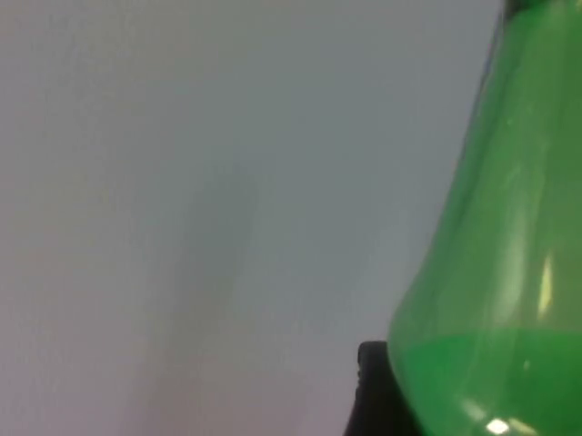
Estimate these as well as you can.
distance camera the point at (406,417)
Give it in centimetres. 8.5 cm.
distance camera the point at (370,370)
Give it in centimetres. 10.2 cm.
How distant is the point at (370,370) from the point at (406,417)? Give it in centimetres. 1.7 cm.
